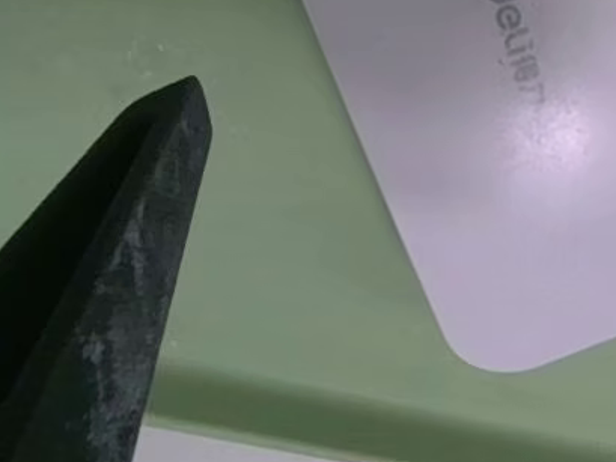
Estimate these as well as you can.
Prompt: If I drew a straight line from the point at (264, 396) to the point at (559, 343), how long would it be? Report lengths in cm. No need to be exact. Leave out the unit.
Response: 7

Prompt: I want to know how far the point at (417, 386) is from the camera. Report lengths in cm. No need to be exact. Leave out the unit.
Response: 22

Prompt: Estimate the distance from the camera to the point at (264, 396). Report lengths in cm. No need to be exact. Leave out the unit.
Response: 22

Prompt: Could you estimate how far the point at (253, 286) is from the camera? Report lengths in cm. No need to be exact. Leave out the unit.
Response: 21

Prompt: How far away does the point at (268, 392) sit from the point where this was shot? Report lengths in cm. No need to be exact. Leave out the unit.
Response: 22

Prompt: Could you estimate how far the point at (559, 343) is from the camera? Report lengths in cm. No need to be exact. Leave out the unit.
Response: 18

